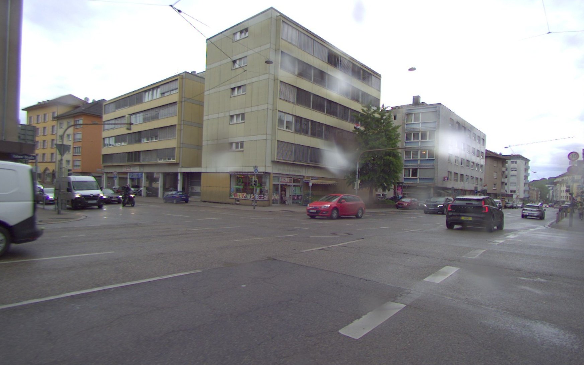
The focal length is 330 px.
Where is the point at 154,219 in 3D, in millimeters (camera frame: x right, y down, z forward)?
(-6212, 1580, 14784)

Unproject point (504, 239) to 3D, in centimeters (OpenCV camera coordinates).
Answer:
(682, 176, 1071)

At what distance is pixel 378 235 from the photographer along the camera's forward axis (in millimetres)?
10710

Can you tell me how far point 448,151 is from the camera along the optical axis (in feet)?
184

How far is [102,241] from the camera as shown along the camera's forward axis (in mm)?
7930

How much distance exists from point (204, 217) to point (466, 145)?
62.6 metres

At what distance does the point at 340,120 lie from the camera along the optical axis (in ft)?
142

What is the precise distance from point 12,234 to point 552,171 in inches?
1107

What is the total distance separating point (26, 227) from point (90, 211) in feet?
50.8

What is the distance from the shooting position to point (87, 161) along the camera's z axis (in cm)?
6886

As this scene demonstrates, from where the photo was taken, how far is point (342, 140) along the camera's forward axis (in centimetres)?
4390

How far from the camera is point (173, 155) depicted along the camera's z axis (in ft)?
144

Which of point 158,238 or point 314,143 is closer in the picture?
point 158,238

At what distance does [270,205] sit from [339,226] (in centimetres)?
1943

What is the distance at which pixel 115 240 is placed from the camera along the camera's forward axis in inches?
316

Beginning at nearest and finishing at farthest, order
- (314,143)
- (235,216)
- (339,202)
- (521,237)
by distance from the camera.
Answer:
(521,237)
(235,216)
(339,202)
(314,143)

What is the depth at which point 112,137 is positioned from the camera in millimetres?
57794

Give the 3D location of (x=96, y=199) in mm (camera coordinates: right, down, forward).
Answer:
(-14757, 1271, 24626)

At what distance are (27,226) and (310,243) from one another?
20.0 ft

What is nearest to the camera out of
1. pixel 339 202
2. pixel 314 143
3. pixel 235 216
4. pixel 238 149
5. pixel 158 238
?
pixel 158 238

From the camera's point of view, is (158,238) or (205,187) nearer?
(158,238)

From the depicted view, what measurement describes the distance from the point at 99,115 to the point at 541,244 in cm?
7943

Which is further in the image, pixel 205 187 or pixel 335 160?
pixel 335 160
